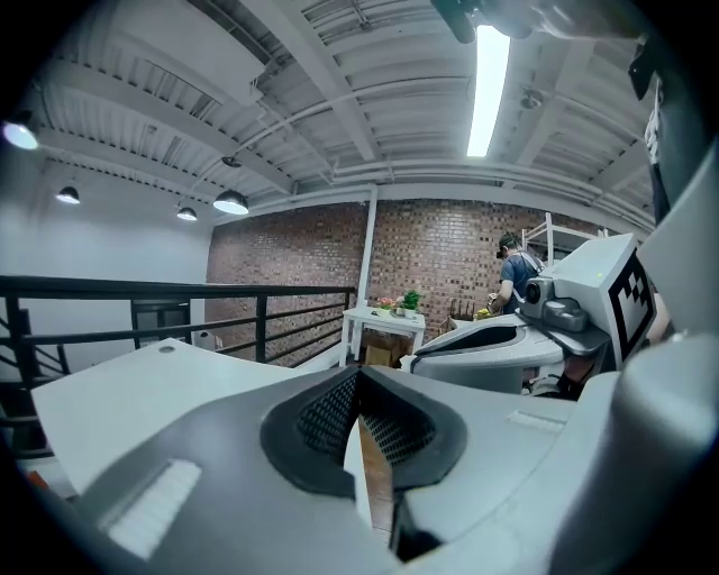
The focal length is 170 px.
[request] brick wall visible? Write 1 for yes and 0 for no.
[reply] 1
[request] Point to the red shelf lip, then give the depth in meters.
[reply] I can't find the red shelf lip in this picture.
